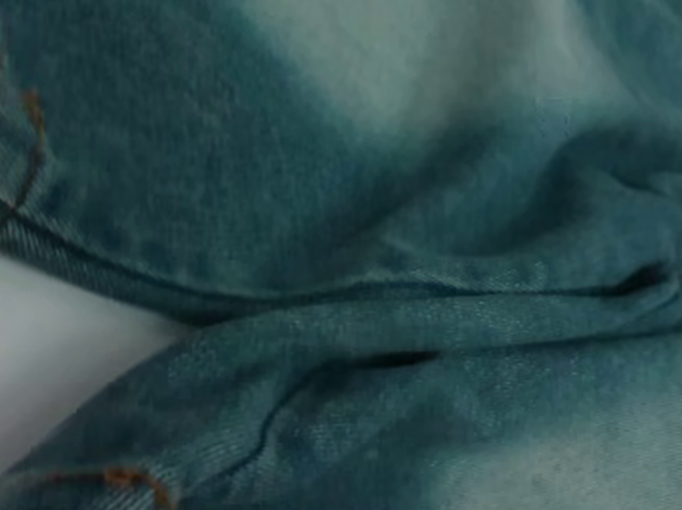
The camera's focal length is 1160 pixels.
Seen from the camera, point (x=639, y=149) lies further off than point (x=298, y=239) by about 13.3 cm.
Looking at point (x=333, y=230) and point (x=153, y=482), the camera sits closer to point (x=153, y=482).
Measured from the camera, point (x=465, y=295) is 27.9 cm away.
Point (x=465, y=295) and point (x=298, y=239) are 4.3 cm apart.
